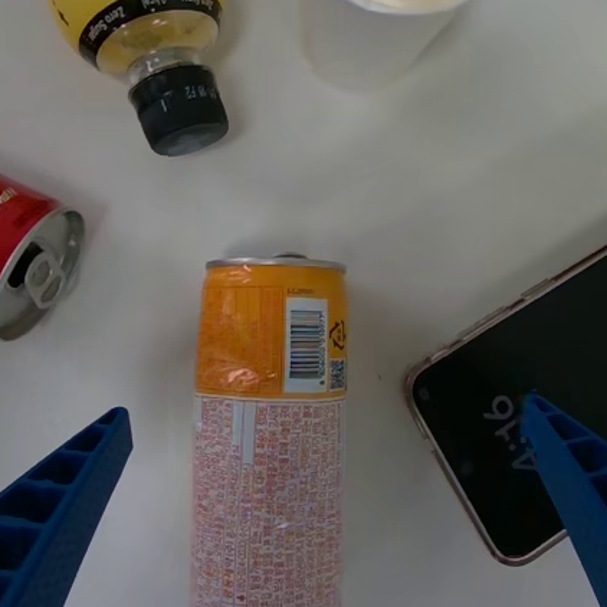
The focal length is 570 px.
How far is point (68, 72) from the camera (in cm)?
23.9
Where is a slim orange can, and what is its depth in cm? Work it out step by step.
Location: (268, 468)
Opposite edges: (193, 470), (342, 474)
Size in the image = sqrt((342 - 193)**2 + (474 - 470)**2) = 149 px
Actual size ~ 4.9 cm
Depth = focal length * actual size / size in the image = 570 * 4.9 / 149 = 18.7 cm
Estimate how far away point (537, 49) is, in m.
0.265
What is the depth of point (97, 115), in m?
0.237
